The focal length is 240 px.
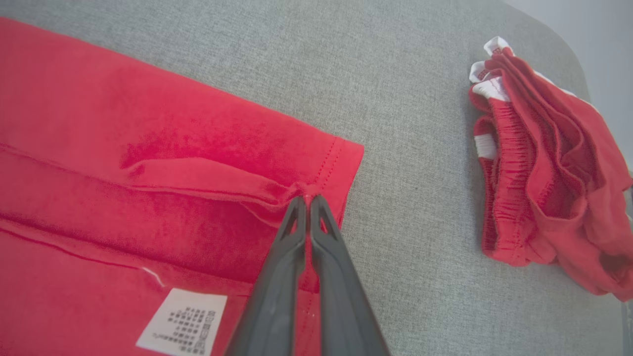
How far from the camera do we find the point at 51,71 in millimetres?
117

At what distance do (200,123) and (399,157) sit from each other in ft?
0.398

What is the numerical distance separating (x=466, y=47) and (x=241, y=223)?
9.37 inches

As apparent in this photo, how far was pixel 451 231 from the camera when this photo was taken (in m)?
0.156

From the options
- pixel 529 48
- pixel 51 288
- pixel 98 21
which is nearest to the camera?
pixel 51 288

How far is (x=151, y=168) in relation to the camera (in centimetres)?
11.7

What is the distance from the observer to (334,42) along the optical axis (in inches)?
6.68

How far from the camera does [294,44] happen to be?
0.531 feet

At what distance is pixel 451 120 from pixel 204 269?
191 millimetres

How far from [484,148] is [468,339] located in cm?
13.0

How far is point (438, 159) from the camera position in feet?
0.543

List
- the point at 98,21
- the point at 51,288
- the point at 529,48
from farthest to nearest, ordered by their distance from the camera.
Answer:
the point at 529,48
the point at 98,21
the point at 51,288

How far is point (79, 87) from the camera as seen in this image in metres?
0.118

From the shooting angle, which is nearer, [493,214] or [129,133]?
[129,133]

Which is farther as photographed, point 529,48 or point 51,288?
point 529,48

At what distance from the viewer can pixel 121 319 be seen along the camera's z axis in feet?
0.371

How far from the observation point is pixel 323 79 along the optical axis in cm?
16.0

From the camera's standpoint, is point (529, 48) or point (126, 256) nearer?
point (126, 256)

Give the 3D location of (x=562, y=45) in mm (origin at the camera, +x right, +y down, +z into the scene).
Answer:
(306, -186, 277)

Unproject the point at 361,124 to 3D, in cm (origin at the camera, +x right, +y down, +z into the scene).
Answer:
(3.0, -4.6, 15.8)

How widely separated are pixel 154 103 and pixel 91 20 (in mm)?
77

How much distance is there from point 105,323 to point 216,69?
148 mm

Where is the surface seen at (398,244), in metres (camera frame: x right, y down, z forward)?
(0.051, 0.030, 0.147)
